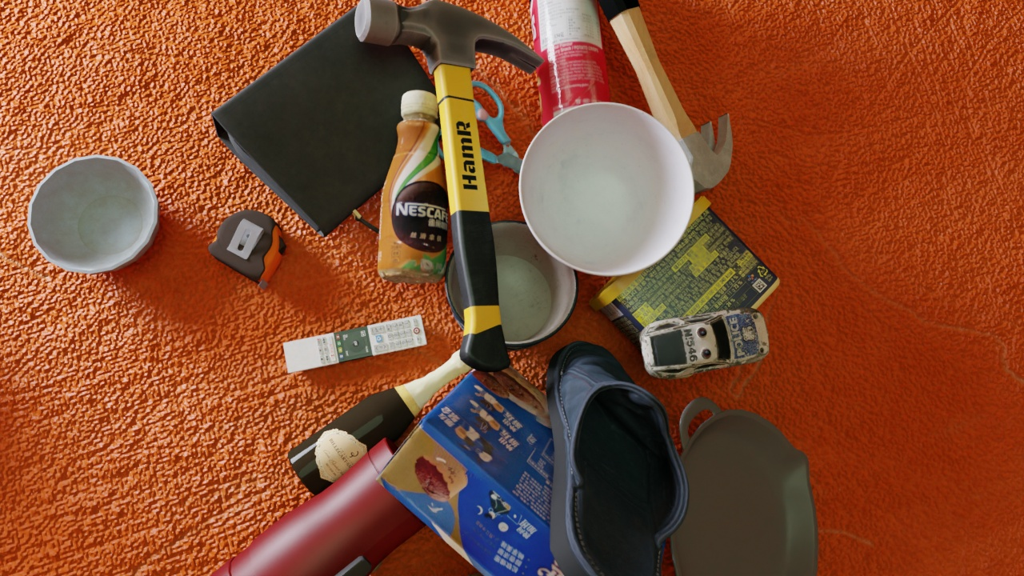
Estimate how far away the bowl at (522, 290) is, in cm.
65.5
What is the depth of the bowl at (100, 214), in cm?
64.7
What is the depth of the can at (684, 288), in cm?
66.8
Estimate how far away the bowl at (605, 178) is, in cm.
62.9
